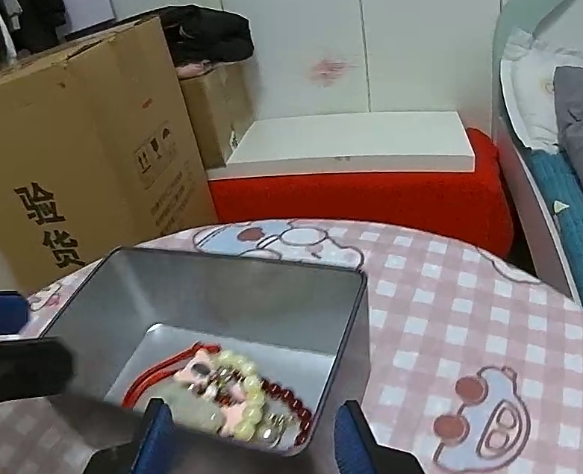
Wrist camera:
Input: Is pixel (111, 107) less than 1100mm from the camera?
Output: Yes.
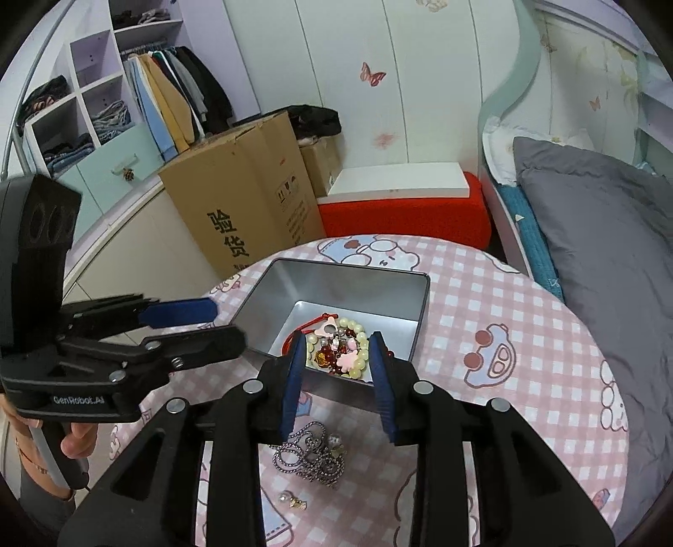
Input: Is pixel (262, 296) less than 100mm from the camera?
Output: No.
